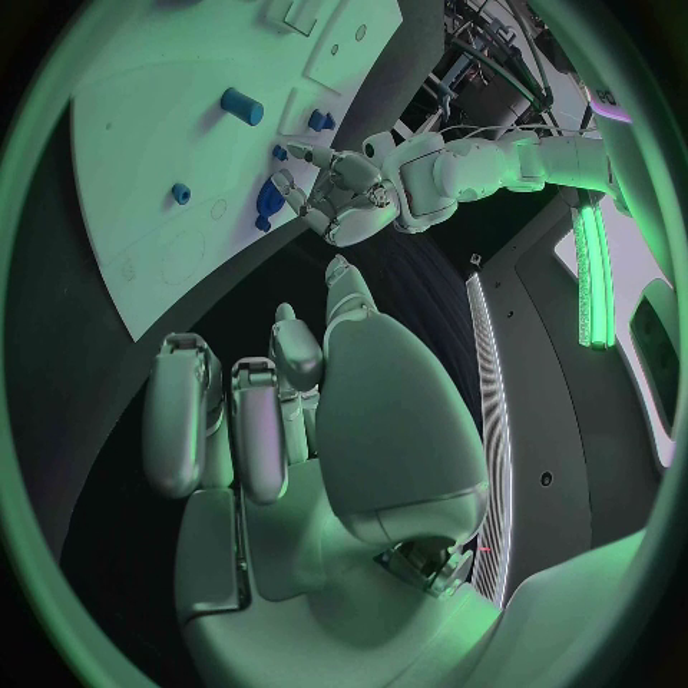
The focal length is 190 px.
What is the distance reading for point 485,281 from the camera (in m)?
2.57

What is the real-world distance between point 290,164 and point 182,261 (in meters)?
0.20

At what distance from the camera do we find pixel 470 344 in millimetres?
1901

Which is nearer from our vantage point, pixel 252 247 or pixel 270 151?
pixel 270 151

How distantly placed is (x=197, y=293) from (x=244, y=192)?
144 mm

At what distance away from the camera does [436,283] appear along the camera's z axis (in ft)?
6.09

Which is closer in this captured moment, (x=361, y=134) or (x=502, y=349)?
(x=361, y=134)

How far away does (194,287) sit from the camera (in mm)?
239

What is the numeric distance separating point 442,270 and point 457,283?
1.841ft

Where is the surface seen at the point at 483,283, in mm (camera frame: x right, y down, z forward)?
(2399, -802, 2598)

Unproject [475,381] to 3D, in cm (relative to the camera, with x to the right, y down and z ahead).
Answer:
(136.8, 30.8, 163.5)

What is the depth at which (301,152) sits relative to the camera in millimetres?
204

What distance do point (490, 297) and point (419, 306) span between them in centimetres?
193.4

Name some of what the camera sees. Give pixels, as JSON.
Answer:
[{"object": "board", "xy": [158, 128]}]

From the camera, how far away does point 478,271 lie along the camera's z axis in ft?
9.22

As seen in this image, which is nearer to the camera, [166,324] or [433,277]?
[166,324]

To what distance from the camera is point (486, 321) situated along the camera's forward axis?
7.311ft

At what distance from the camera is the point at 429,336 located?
1.34 m
